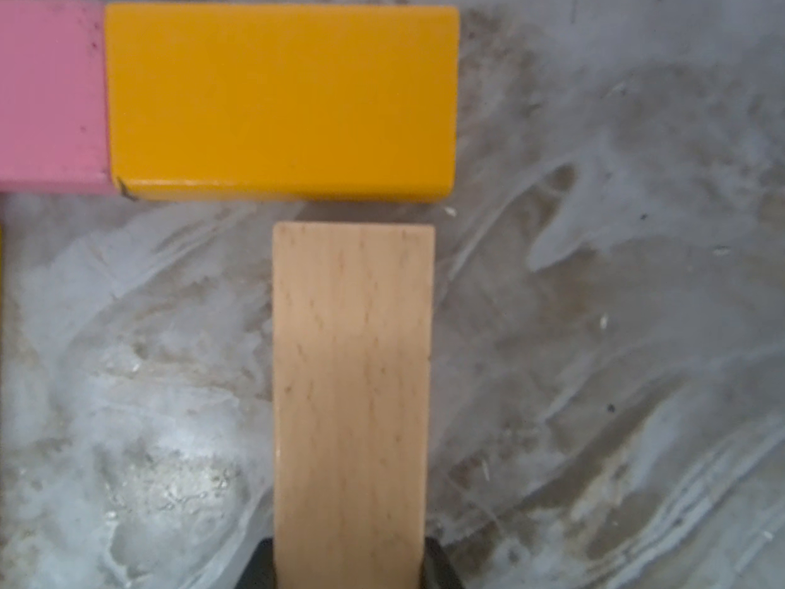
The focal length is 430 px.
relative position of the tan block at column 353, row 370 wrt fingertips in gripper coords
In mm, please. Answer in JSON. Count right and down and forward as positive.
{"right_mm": 0, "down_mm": -45, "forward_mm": 3}

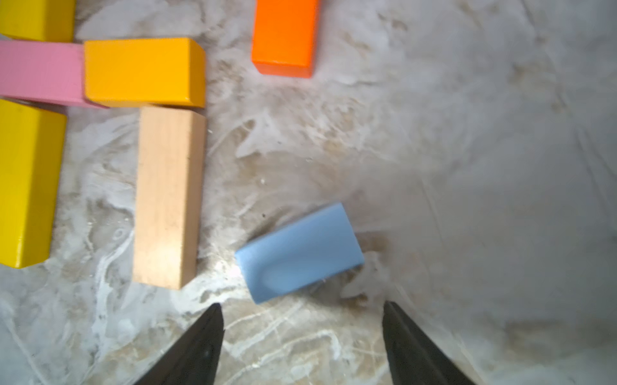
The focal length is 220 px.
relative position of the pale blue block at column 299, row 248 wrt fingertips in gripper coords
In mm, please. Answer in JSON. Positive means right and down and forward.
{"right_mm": -3, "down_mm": -16, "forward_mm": 21}

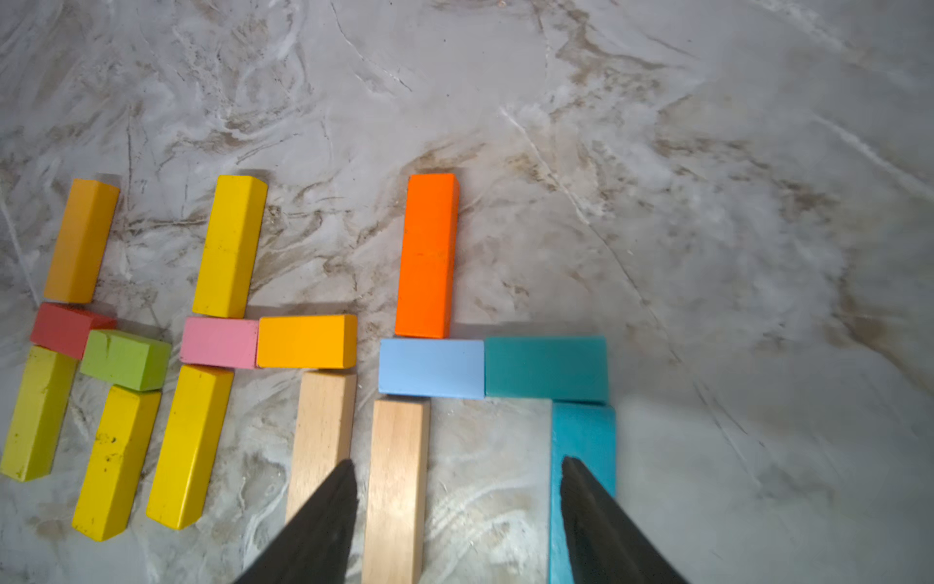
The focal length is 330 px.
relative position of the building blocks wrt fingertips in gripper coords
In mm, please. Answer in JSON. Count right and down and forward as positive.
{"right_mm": -20, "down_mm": -23, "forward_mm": 112}

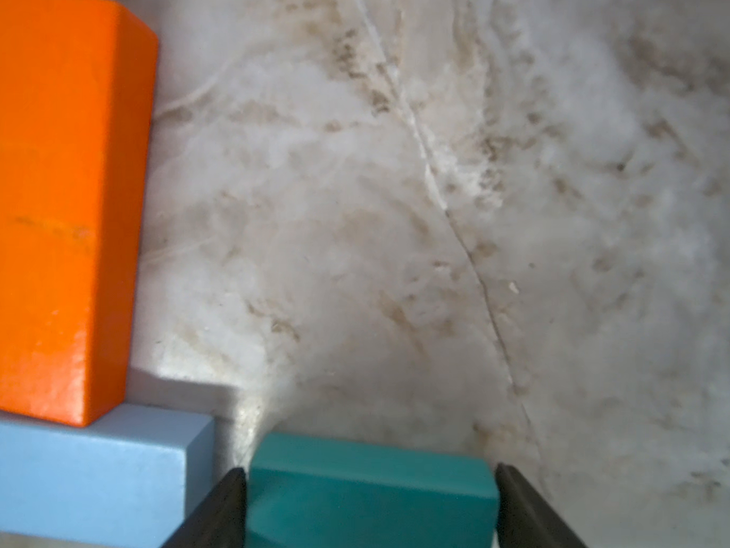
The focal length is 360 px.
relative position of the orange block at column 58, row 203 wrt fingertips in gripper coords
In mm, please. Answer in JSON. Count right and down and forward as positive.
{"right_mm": -69, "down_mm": -67, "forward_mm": 14}

